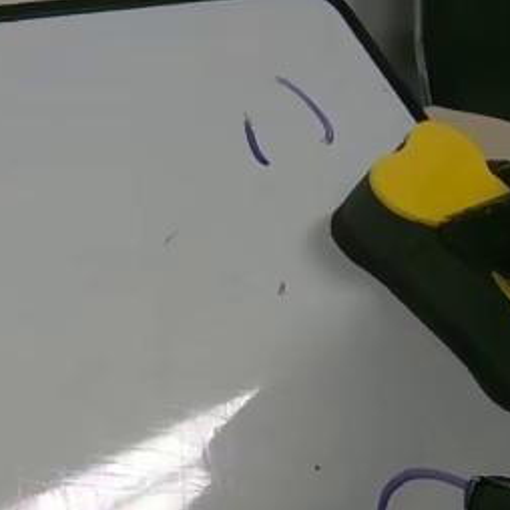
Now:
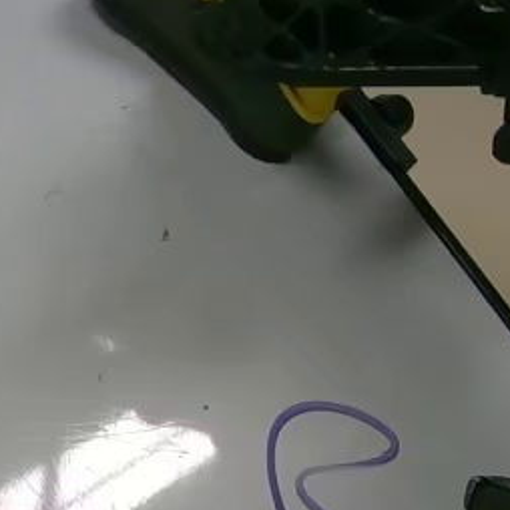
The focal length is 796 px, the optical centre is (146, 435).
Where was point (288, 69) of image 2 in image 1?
moved
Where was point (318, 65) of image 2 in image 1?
moved
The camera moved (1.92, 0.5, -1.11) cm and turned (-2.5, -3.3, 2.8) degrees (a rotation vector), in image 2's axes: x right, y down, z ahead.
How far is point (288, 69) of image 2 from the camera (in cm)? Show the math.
Match in image 1: it moved, so can't triangulate
Depth by eye ≈ 15.8 cm
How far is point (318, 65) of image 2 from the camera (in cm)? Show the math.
Match in image 1: it moved, so can't triangulate
Depth by eye ≈ 15.5 cm
